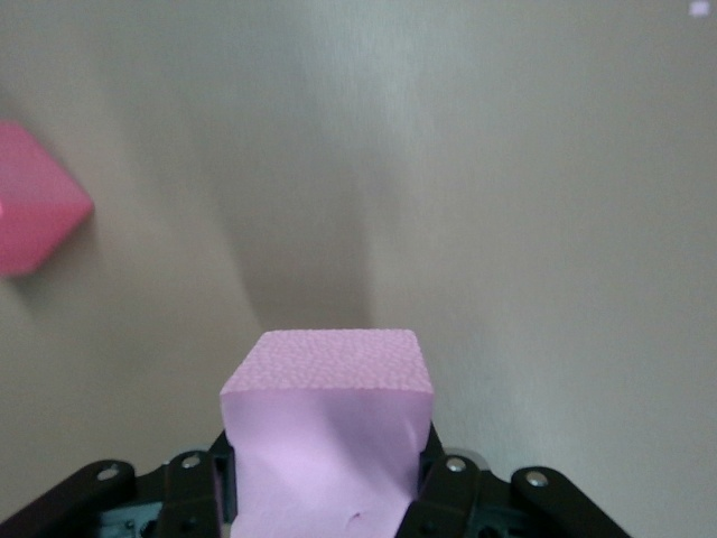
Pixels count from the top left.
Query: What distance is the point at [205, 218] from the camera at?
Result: Along the camera's viewing axis, the point at [205, 218] is 246 millimetres out.
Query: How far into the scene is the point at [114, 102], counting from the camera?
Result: Along the camera's viewing axis, the point at [114, 102] is 239 millimetres out.
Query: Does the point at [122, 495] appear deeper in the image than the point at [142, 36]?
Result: no
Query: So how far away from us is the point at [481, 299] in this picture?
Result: In camera coordinates, the point at [481, 299] has a depth of 243 millimetres.
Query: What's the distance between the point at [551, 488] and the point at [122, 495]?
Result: Between the point at [551, 488] and the point at [122, 495], the distance is 104 millimetres.
